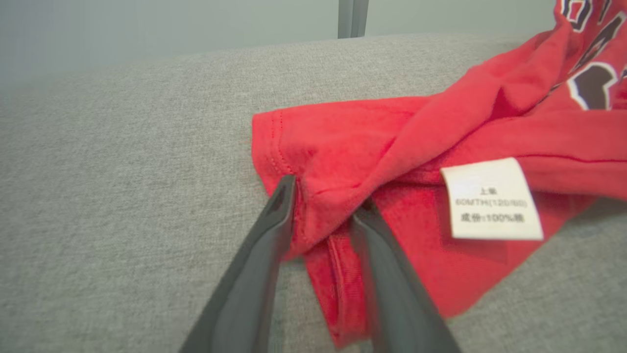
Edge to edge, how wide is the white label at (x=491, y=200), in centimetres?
2.6 cm
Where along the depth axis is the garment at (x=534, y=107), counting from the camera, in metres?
0.114 m
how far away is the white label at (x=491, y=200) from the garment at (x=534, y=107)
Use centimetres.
7.4 cm
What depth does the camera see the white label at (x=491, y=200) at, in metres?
0.078 m
